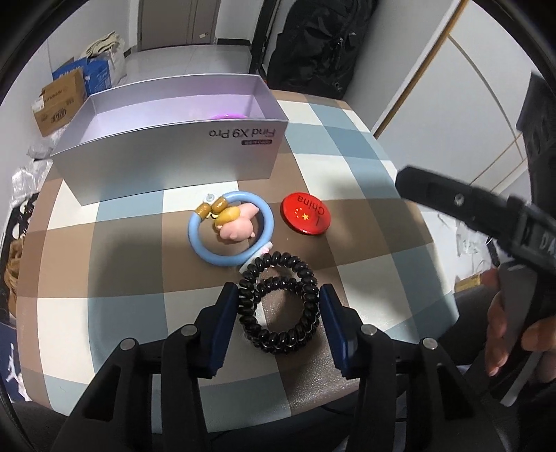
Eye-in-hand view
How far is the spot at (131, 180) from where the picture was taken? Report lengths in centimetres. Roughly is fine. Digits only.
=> 13
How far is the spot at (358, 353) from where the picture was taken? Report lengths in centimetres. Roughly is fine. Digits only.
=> 7
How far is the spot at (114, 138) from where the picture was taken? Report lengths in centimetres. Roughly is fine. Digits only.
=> 10
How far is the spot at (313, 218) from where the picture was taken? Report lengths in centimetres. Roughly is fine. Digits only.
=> 17
